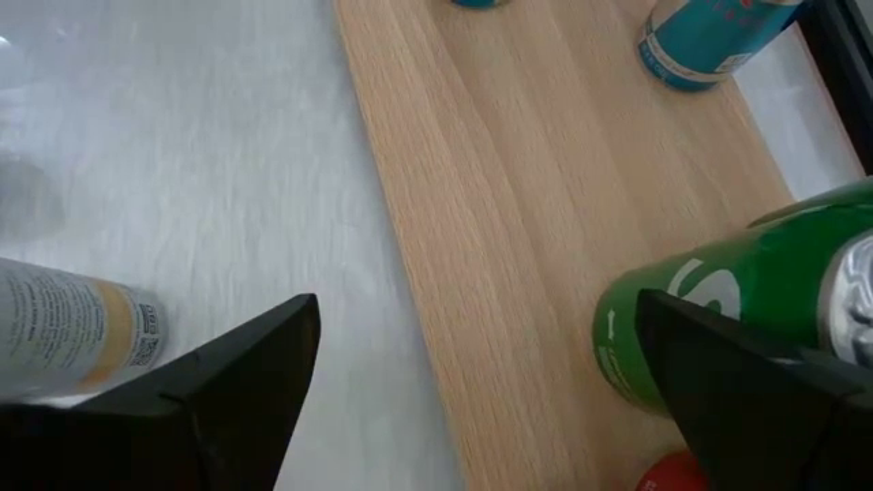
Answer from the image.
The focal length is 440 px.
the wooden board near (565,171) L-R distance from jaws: 54 mm right.
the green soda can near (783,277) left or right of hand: Right.
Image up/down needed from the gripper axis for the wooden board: Up.
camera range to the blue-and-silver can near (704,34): 193 mm.
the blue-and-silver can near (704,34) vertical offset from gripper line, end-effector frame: 75 mm up.
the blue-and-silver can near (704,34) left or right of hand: Right.
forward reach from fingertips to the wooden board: 124 mm.
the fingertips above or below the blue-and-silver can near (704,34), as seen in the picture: Below.
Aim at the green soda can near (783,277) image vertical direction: Up.
